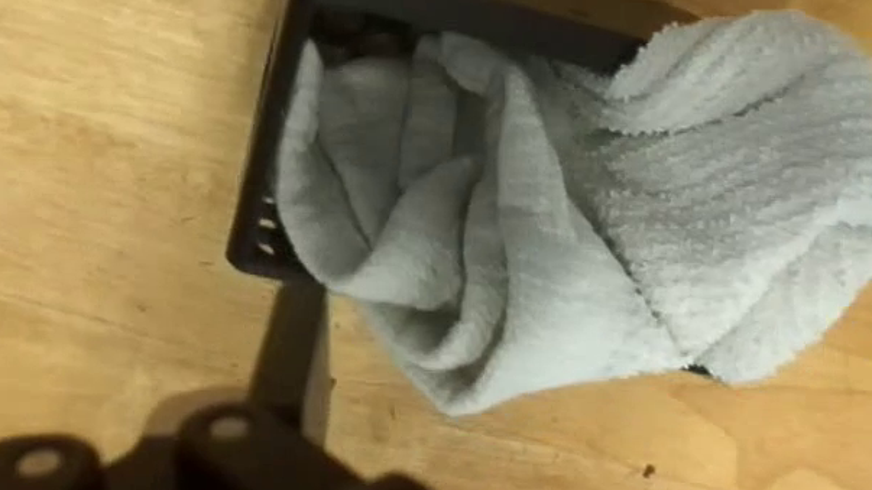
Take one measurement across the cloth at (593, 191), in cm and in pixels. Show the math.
Physical size ≈ 7.2 cm
Endpoints: (585, 67), (607, 379)
Size in pixels = √((607 − 585)² + (379 − 67)²) = 313 px
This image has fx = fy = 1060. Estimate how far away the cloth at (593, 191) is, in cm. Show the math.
Distance from the camera = focal length × physical size ÷ size in pixels = 1060 × 7.2 ÷ 313 = 24.4 cm
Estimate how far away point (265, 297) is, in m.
0.397
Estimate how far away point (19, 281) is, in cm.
38.5
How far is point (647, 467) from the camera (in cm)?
44.3
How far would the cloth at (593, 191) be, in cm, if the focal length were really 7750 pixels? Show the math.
Distance from the camera = focal length × physical size ÷ size in pixels = 7750 × 7.2 ÷ 313 = 178.3 cm
